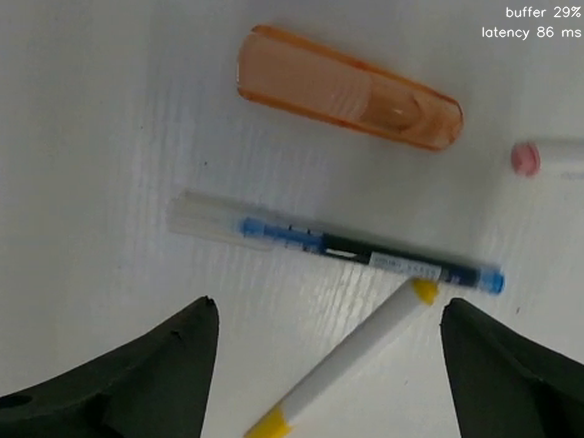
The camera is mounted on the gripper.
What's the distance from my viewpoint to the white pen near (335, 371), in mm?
216 mm
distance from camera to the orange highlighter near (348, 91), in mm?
180 mm
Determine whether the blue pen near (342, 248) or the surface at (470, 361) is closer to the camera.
the surface at (470, 361)
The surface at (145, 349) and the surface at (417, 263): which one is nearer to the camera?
the surface at (145, 349)
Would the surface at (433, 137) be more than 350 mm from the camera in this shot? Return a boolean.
false
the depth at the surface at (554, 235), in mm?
193 mm
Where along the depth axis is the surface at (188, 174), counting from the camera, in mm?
204 mm
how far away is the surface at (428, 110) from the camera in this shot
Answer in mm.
180 mm
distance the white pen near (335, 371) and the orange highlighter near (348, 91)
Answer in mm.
119 mm
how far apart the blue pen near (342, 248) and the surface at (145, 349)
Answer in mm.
108 mm
